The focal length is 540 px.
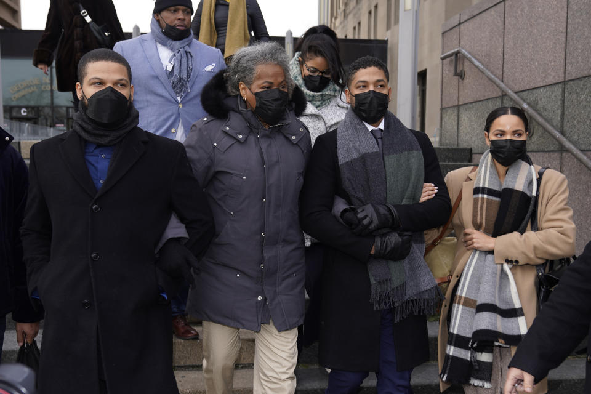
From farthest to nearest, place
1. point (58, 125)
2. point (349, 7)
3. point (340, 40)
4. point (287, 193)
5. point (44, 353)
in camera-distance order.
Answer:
1. point (349, 7)
2. point (58, 125)
3. point (340, 40)
4. point (287, 193)
5. point (44, 353)

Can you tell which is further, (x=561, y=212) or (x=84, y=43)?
(x=84, y=43)

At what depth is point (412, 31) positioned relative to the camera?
602 centimetres

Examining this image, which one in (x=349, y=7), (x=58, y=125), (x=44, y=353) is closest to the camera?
(x=44, y=353)

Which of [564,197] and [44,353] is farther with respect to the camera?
[564,197]

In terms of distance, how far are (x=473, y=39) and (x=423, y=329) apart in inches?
205

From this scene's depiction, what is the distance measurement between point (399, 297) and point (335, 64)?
1.50 metres

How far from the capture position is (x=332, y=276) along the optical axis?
2.94 meters

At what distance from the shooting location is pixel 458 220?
126 inches

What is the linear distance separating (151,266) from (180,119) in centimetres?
140

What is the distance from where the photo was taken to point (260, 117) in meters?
2.86

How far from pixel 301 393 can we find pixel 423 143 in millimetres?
1869

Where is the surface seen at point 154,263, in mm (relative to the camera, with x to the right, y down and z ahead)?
(-622, 293, 2402)

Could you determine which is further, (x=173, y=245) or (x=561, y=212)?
(x=561, y=212)

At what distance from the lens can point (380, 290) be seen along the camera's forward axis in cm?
278

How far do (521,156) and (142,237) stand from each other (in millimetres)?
2105

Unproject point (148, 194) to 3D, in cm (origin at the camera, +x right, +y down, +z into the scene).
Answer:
(-64, -1, 237)

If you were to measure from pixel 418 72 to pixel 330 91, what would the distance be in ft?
52.1

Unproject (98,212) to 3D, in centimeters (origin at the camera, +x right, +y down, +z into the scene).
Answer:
(-82, 6, 225)

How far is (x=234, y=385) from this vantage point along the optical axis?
3678 millimetres

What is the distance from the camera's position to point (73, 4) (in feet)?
13.6

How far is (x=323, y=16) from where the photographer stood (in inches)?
1188

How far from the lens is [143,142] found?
242cm
